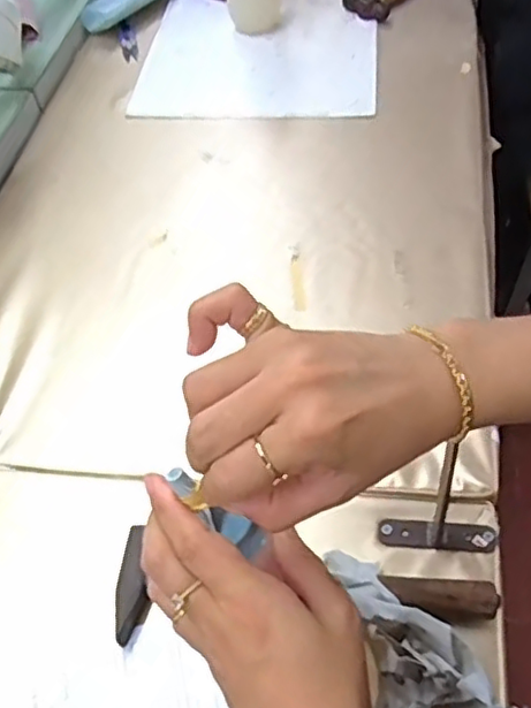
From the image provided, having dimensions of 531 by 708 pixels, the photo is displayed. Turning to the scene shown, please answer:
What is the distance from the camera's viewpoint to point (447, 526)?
1.607 feet

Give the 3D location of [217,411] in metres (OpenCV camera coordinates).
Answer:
(-0.019, 0.023, 0.275)

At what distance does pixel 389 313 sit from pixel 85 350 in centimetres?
27.6

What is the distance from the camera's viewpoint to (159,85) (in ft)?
2.98

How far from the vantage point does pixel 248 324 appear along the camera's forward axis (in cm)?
30.3

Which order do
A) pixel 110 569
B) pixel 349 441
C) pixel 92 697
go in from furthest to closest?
pixel 110 569 → pixel 92 697 → pixel 349 441

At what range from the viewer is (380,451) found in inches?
11.26

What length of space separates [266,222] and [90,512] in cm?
34.6

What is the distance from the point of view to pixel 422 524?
19.30 inches

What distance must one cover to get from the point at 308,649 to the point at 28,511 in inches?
12.86

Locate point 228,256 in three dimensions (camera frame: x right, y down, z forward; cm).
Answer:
(-3.5, -9.4, 70.3)

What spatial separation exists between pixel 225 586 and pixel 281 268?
17.06 inches

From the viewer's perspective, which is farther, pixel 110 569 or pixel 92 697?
pixel 110 569

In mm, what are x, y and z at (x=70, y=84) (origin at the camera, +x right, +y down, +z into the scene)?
(-248, -342, 944)

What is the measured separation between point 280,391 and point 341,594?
10.3cm

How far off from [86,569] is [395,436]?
318mm

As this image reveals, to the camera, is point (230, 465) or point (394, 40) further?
point (394, 40)

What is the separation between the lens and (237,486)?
10.81 inches

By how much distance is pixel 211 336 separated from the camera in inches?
11.97

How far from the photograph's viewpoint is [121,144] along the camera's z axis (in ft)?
2.80

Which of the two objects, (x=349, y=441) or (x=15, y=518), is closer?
(x=349, y=441)

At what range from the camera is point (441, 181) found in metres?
0.75

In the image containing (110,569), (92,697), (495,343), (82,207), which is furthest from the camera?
(82,207)
